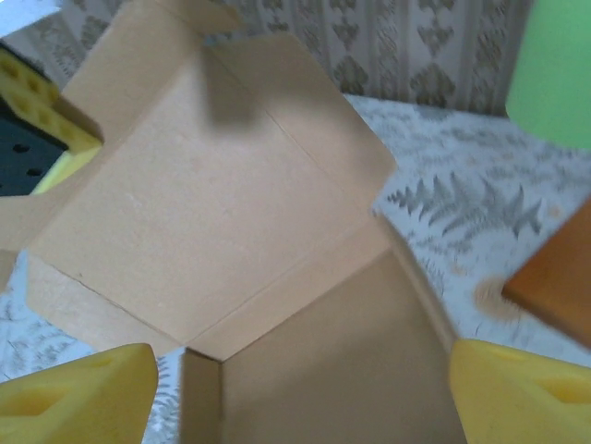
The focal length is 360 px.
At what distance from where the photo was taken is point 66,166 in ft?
0.560

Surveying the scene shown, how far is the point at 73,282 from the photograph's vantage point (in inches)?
9.77

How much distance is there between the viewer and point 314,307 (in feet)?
0.915

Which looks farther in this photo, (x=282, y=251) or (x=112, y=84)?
(x=282, y=251)

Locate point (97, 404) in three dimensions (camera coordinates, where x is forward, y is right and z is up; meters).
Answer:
(0.068, -0.038, -0.035)

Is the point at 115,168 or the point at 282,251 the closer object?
the point at 115,168

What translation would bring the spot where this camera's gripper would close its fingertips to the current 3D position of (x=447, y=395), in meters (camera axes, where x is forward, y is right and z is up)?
(0.092, 0.076, -0.054)

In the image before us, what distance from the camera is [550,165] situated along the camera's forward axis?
0.402m

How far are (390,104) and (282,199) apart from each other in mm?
403

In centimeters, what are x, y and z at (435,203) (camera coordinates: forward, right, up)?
(40.0, 15.2, 2.0)

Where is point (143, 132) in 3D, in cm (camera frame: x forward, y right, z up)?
(19.7, -8.5, 4.9)

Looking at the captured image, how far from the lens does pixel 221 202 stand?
0.225m

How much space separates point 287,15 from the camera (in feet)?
1.977

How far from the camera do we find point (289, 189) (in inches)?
8.84

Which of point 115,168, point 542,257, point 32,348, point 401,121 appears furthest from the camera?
point 401,121

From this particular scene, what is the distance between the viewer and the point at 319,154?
0.700 ft

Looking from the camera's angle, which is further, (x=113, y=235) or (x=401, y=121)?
(x=401, y=121)

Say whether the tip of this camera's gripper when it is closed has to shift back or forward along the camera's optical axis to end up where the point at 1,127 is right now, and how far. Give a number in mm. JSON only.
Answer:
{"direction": "forward", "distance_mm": 44}

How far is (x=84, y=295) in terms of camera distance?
0.837 ft

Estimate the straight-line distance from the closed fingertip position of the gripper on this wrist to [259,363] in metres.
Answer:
0.209

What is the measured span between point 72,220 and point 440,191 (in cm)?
35.8

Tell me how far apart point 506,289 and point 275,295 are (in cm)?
19.3

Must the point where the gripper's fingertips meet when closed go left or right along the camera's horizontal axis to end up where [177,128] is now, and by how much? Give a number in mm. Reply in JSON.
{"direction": "left", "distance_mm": 67}

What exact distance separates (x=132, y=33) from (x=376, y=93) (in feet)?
1.636

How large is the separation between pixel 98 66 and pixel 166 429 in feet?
0.902

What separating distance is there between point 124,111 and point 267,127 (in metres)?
0.075

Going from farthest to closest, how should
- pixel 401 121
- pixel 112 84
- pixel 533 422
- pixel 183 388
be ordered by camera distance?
pixel 401 121, pixel 183 388, pixel 112 84, pixel 533 422
